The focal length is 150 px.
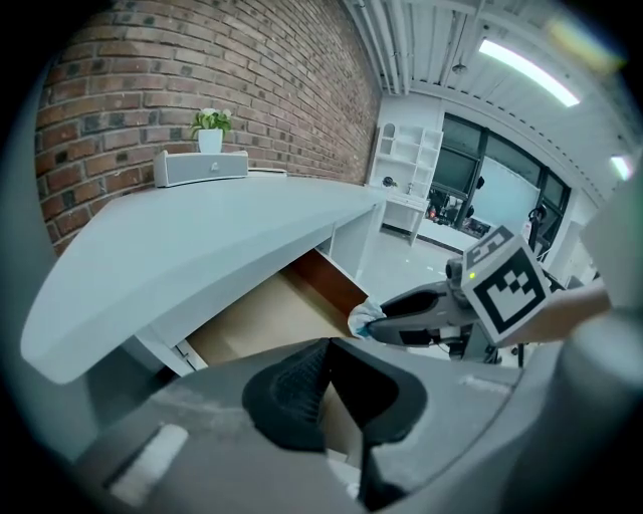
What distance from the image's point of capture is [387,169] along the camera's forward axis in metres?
2.264

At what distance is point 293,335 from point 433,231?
126.46 inches

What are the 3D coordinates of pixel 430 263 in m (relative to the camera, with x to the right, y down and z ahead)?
(1.429, 0.019, 1.861)

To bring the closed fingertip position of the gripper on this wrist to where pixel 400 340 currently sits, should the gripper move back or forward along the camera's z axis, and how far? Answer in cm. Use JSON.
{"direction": "forward", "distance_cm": 3.4}

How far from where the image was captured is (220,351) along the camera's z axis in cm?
19.1

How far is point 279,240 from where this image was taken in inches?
6.46

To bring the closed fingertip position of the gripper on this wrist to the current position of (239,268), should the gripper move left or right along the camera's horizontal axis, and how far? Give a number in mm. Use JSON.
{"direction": "left", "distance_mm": 84}

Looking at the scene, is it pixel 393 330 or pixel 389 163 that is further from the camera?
pixel 389 163

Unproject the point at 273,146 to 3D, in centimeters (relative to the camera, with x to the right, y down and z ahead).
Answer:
(-28.0, -61.3, 65.9)

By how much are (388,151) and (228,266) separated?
9.551 feet

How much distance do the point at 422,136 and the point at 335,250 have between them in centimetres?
250.6

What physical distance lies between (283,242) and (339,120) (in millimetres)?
1554

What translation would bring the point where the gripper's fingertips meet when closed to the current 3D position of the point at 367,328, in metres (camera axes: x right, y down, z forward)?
(0.041, 0.029, 0.065)

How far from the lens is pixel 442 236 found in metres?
2.519

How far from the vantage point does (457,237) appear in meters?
2.393

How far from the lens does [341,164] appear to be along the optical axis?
1.453 meters

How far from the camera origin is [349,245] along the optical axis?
2.833 ft

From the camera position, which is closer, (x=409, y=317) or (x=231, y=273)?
(x=231, y=273)

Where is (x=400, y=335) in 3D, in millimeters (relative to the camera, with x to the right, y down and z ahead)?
(78, 79, 143)

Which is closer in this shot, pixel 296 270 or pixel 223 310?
pixel 223 310

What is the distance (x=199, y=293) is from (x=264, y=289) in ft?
0.733

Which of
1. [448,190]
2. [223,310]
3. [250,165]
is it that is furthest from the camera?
[448,190]

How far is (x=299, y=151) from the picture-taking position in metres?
0.849

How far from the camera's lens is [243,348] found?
0.214 meters

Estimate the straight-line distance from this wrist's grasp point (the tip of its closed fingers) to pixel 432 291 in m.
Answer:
0.137

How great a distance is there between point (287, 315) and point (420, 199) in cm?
242.9

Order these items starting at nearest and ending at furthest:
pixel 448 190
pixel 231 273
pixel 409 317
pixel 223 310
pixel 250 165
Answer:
pixel 231 273 → pixel 409 317 → pixel 223 310 → pixel 250 165 → pixel 448 190
